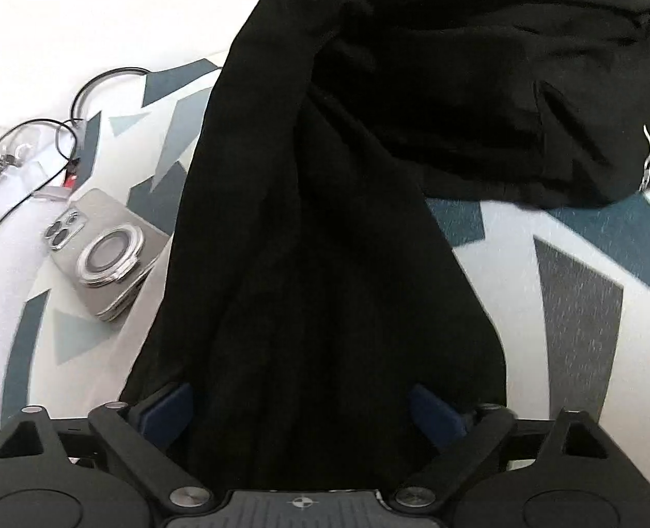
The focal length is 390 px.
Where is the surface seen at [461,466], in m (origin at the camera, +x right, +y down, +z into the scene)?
(0.029, 0.041, 0.067)

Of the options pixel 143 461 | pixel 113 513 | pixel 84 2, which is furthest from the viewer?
pixel 84 2

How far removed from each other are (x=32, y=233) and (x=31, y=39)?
0.30 meters

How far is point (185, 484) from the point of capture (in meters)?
0.06

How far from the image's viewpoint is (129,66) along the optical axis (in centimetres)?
43.6

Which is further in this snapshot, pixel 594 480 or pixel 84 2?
pixel 84 2

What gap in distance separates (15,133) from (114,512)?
0.64m

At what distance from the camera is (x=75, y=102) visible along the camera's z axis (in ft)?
1.44

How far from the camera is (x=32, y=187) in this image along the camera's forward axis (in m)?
0.39

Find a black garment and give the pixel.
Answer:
[351, 209]

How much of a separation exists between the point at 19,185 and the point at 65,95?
0.484ft

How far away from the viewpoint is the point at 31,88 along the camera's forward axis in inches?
15.50

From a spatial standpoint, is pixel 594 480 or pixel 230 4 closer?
pixel 594 480

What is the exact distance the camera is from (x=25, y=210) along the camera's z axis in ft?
1.16

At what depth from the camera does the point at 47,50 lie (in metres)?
0.37

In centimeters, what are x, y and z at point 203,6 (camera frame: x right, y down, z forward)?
(-15.7, -34.9, 40.8)

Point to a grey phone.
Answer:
(109, 257)

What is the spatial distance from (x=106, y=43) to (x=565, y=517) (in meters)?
0.60

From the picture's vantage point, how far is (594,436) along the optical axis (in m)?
0.07
